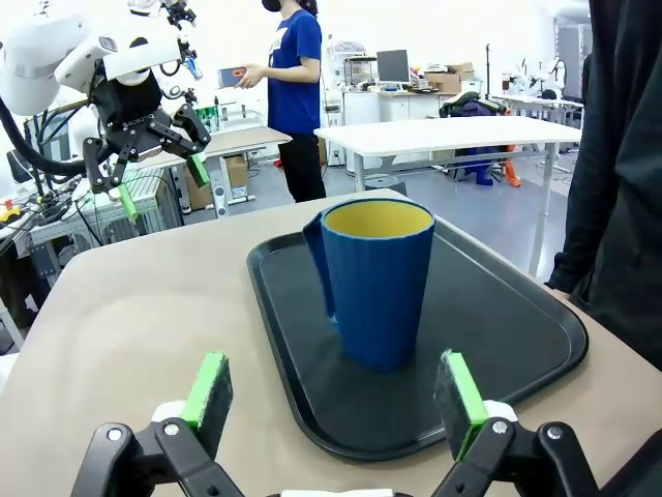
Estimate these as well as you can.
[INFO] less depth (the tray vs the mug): The mug.
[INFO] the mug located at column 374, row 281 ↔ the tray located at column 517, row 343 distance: 15.3 cm.
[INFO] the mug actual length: 13.3 cm.
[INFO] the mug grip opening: 7.1 cm.
